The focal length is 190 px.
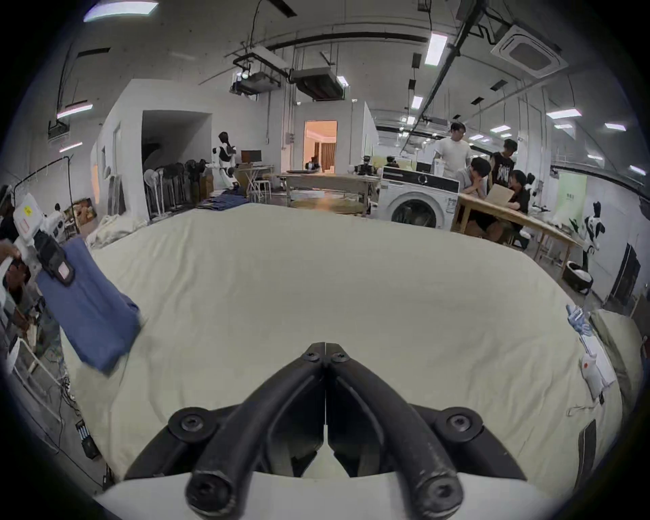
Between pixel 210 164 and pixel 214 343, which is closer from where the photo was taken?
pixel 214 343

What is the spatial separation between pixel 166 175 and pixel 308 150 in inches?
182.40

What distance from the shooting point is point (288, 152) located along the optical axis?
18.770 feet

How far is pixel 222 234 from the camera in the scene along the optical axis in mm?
621

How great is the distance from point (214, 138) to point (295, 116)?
3.004 metres

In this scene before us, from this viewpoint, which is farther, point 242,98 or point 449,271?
point 242,98

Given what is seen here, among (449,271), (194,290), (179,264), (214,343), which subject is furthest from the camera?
(449,271)

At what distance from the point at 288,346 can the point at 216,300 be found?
17.4cm

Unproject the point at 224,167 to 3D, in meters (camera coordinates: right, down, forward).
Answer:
(-1.978, -1.828, 3.169)

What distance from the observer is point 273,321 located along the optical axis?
29.4cm

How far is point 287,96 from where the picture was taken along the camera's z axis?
461.8 centimetres

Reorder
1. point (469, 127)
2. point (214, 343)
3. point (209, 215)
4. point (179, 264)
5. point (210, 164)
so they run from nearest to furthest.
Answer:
1. point (214, 343)
2. point (179, 264)
3. point (209, 215)
4. point (210, 164)
5. point (469, 127)

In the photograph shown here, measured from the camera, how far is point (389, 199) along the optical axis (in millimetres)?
1299

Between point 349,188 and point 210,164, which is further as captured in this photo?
point 210,164

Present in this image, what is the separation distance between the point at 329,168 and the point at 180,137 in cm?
498.0

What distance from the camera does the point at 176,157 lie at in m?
3.977

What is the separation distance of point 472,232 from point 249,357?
2.123 meters

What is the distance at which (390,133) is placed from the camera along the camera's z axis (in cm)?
636.1

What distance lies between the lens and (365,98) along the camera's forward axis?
229.47 inches

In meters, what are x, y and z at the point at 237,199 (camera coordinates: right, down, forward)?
(-0.537, -0.375, 1.072)

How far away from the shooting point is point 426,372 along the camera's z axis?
216mm

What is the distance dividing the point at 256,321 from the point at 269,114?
267.07 inches

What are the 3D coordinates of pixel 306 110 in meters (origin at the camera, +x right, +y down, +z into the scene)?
(-0.629, -5.009, 5.173)
